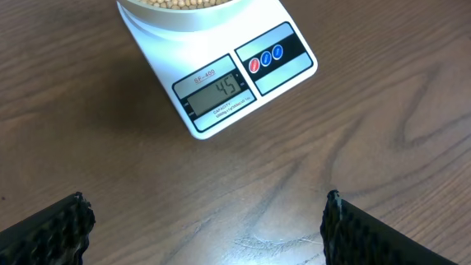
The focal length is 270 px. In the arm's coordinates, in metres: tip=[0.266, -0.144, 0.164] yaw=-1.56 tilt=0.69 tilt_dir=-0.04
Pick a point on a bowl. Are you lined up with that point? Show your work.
Bowl: at (190, 20)
Spot straight below the gripper: (200, 193)
Error right in the picture: about -0.012 m
Error up in the picture: about 0.133 m
Picture right, in the arm's axes = (cos(yaw), sin(yaw)) = (cos(-1.56), sin(-1.56)) = (0.011, -1.000)
Picture up, in the arm's axes = (-sin(yaw), cos(yaw)) = (1.000, 0.011)
Move = error right * picture right + error up * picture up = -0.012 * (0.011, -1.000) + 0.133 * (1.000, 0.011) = (0.133, 0.013) m
New position = tip + move = (0.266, -0.144) + (0.133, 0.013) = (0.399, -0.131) m
Length of the move = sqrt(0.133^2 + 0.013^2) = 0.134 m
Lined up (within 0.02 m)? 0.134 >= 0.02, so no
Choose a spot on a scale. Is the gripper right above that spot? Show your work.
Scale: at (286, 64)
Spot straight below the gripper: (200, 193)
Error right in the picture: about 0.086 m
Error up in the picture: about 0.131 m
Picture right, in the arm's axes = (cos(yaw), sin(yaw)) = (cos(-1.56), sin(-1.56)) = (0.011, -1.000)
Picture up, in the arm's axes = (-sin(yaw), cos(yaw)) = (1.000, 0.011)
Move = error right * picture right + error up * picture up = 0.086 * (0.011, -1.000) + 0.131 * (1.000, 0.011) = (0.132, -0.085) m
New position = tip + move = (0.266, -0.144) + (0.132, -0.085) = (0.398, -0.229) m
Length of the move = sqrt(0.132^2 + (-0.085)^2) = 0.157 m
Lined up (within 0.02 m)? 0.157 >= 0.02, so no
